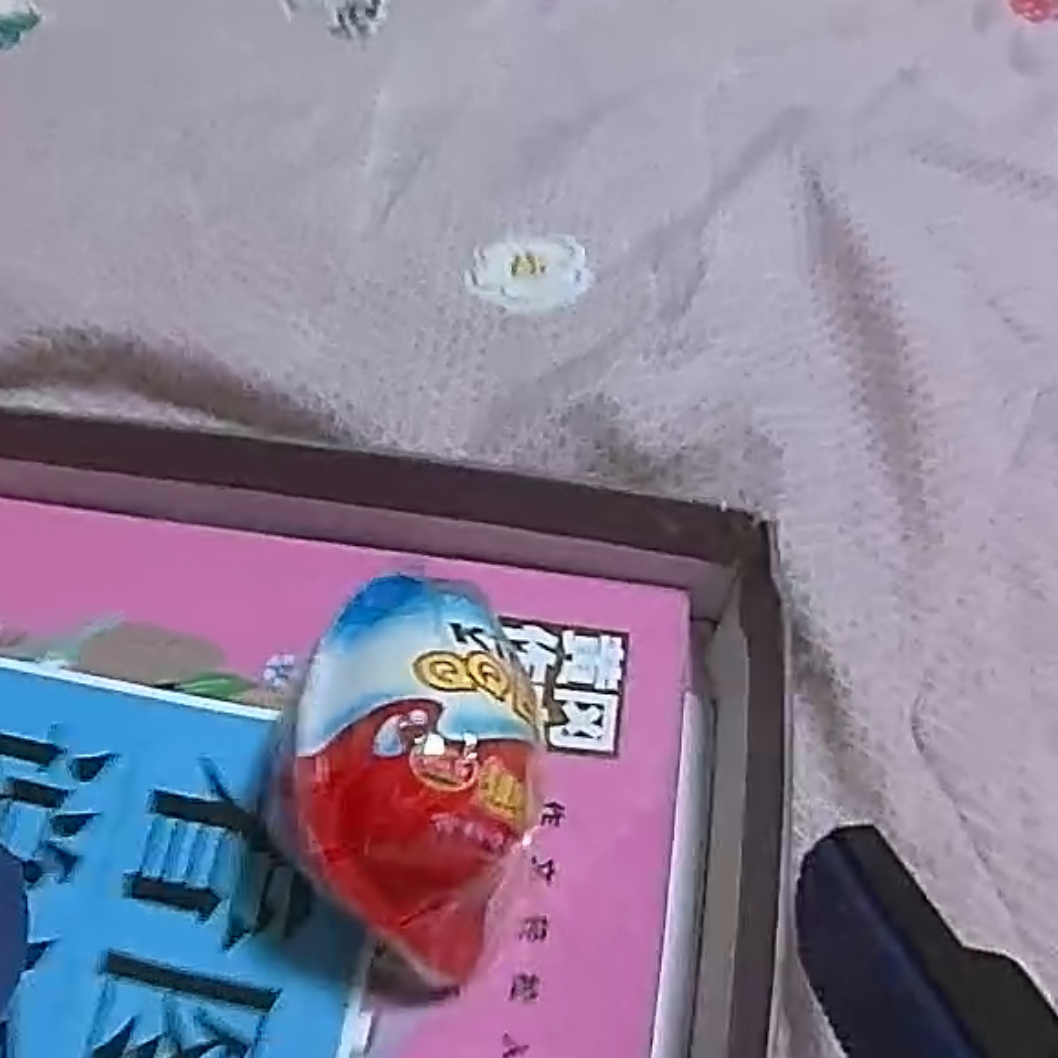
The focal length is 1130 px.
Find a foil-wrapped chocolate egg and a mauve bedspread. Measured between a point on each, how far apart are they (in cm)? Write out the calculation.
Foil-wrapped chocolate egg: at (413, 772), depth ≈ 18.6 cm
Mauve bedspread: at (797, 287), depth ≈ 32.0 cm
Offset across the image ≈ 16.3 cm
Depth offset = 32.0 − 18.6 = 13.4 cm
Straight-line distance = √(offset across the image² + depth offset²) = √(16.3² + 13.4²) = 21.1 cm
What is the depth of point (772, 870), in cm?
19.8
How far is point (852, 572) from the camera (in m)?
0.264
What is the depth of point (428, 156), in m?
0.369
